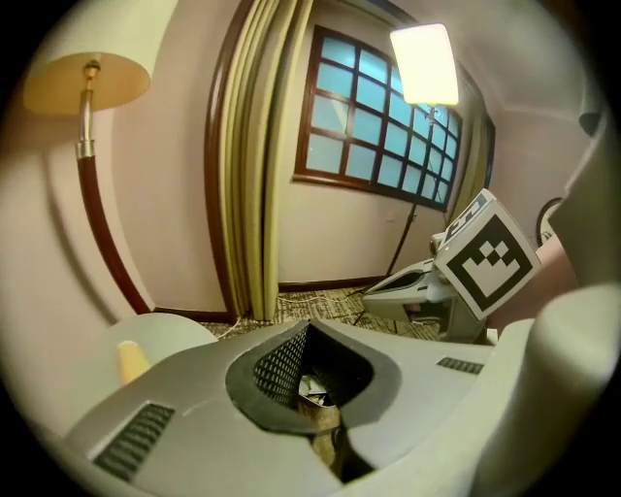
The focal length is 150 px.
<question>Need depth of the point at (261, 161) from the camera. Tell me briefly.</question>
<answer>The camera is 0.540 m from the point at (261, 161).</answer>
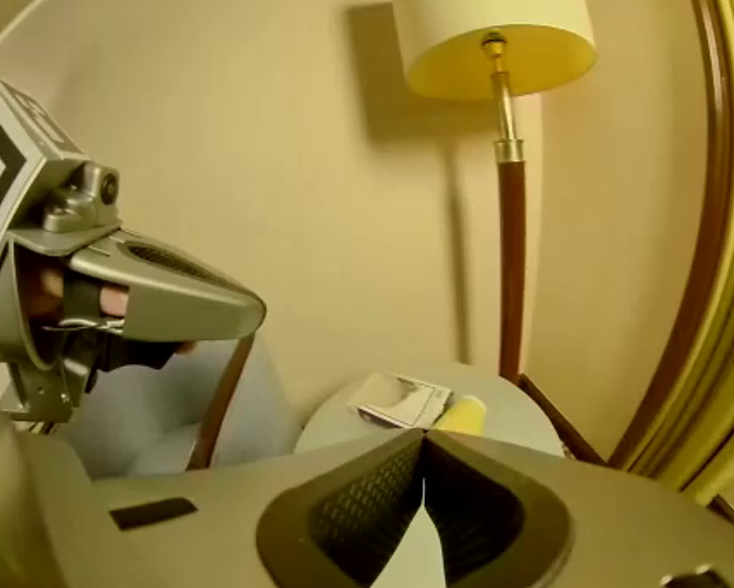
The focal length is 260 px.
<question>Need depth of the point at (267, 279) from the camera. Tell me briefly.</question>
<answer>The camera is 0.812 m from the point at (267, 279).</answer>
